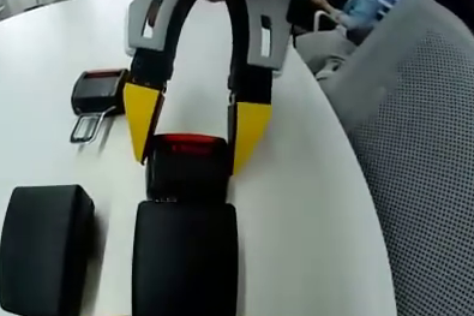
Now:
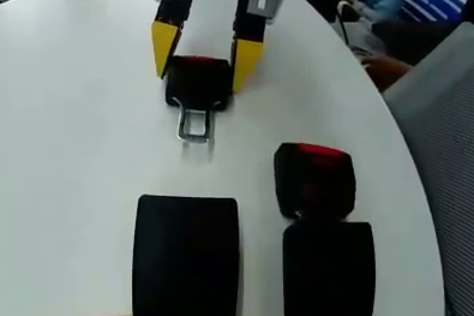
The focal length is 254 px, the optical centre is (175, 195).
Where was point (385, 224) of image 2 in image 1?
[292, 223]
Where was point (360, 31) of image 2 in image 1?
[335, 39]
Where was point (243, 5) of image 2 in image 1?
moved
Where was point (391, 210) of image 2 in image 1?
[304, 209]
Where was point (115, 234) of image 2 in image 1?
hidden
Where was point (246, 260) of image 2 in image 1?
[108, 253]
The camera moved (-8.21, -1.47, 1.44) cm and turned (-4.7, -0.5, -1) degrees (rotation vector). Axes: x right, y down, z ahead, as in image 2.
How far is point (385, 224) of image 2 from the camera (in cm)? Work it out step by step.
Same point in image 1: (292, 223)
Lens distortion: too large to triangulate
Depth ~ 14.6 cm
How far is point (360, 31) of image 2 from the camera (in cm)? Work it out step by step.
Same point in image 1: (335, 39)
Lens distortion: too large to triangulate
Depth ~ 66.6 cm
